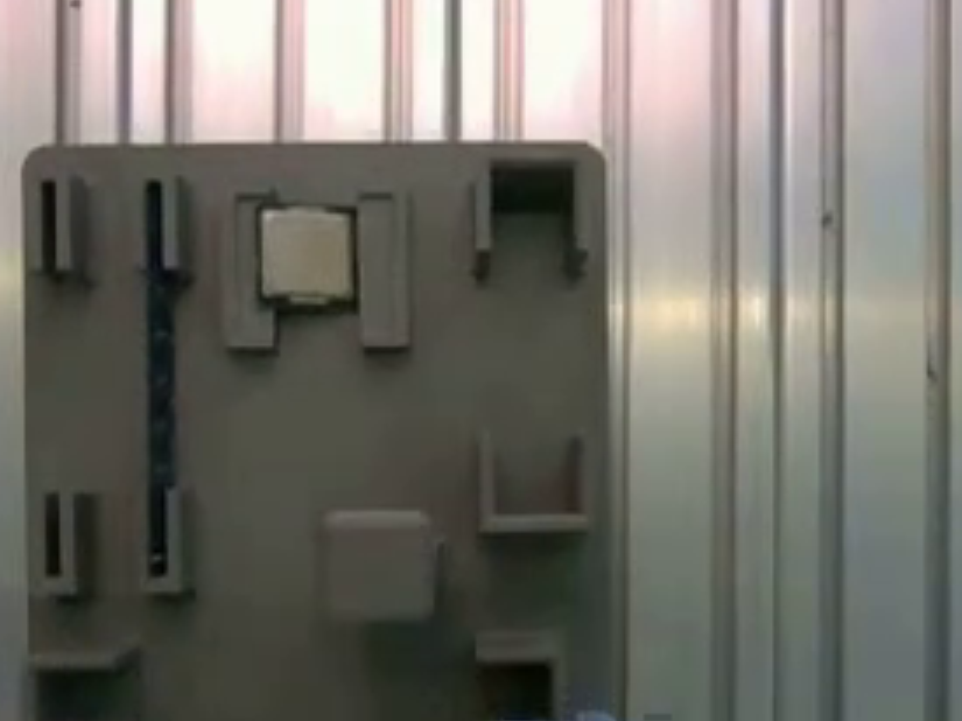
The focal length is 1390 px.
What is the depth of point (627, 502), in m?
0.507
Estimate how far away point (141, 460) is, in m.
0.492
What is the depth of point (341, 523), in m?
0.358
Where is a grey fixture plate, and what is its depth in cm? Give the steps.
Position in the image: (316, 442)
Edge pixels: (26, 467), (603, 467)
Span in the image = 603 − 26 = 577 px
Physical span ≈ 20.5 cm
Depth = focal length × physical span / span in the image = 1390 × 20.5 / 577 = 49.4 cm
